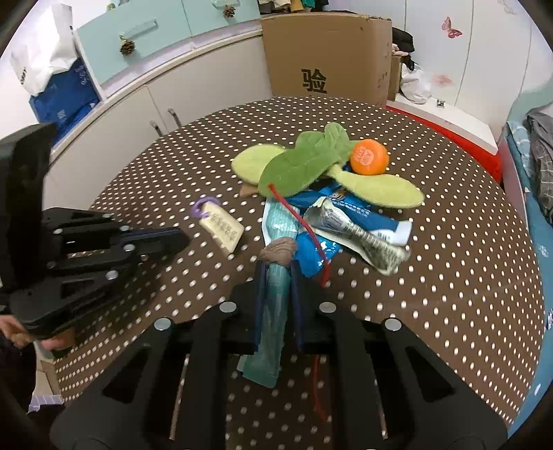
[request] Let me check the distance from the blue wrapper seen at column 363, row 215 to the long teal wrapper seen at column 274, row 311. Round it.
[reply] 8 centimeters.
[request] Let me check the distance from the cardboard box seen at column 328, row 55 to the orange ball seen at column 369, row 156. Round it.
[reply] 65 centimeters.
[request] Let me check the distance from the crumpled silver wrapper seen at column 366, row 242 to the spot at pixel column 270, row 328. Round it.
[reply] 7 centimeters.
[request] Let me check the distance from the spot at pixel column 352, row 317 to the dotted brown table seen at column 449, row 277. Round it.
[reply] 10 centimeters.
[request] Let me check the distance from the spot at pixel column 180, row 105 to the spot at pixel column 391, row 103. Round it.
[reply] 95 centimeters.
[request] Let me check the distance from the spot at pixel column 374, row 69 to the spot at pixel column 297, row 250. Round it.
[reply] 70 centimeters.
